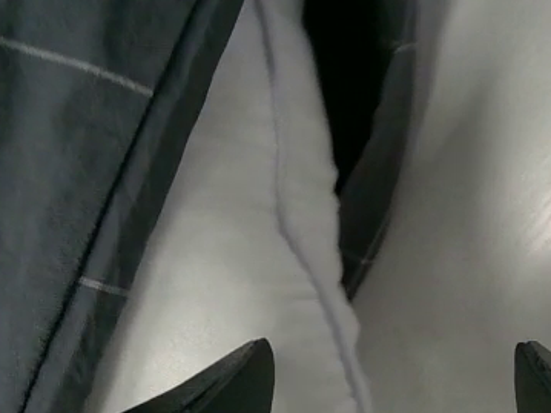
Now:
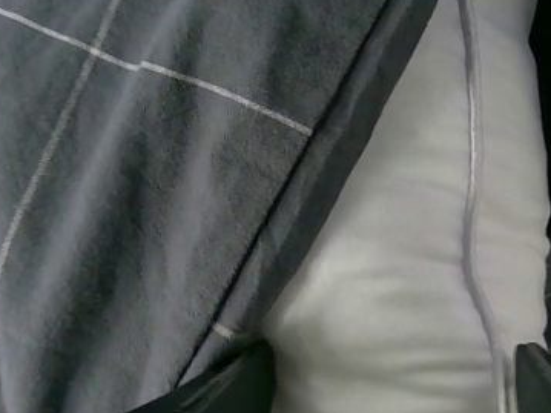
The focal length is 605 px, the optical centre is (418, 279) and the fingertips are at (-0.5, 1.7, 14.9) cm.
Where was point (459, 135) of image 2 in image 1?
[265, 104]
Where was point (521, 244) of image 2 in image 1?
[320, 201]
